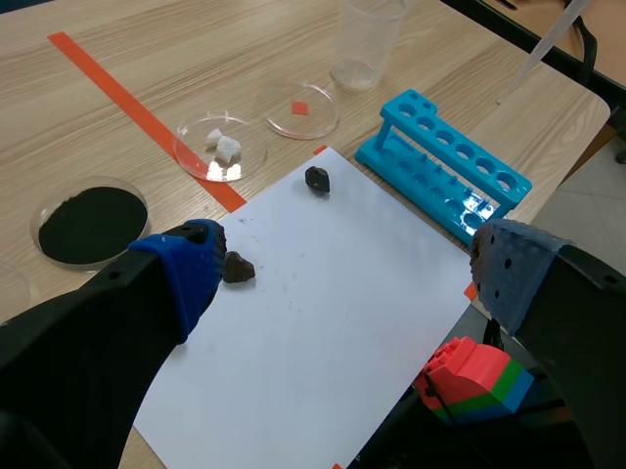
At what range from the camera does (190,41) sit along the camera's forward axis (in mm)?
478

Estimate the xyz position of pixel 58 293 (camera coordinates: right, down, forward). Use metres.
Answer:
(-0.196, 0.040, 0.289)

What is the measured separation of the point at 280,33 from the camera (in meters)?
0.519

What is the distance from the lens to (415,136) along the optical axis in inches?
13.82

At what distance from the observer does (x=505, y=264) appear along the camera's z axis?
0.103m

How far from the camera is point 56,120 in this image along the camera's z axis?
0.376 m

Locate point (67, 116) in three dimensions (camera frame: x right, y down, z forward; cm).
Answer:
(-25.0, -12.5, 38.1)

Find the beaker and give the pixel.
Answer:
(367, 44)

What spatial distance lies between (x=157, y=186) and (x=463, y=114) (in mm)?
378

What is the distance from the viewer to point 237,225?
0.348m

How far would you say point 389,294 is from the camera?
33.6cm

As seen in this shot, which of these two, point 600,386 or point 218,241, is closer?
point 600,386

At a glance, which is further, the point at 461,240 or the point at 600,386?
the point at 461,240

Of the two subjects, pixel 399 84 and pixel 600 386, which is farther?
pixel 399 84

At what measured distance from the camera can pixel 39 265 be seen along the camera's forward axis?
0.979 feet

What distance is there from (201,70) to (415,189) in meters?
0.286

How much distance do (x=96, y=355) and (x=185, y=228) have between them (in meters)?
0.045

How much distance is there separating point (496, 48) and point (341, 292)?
510 mm
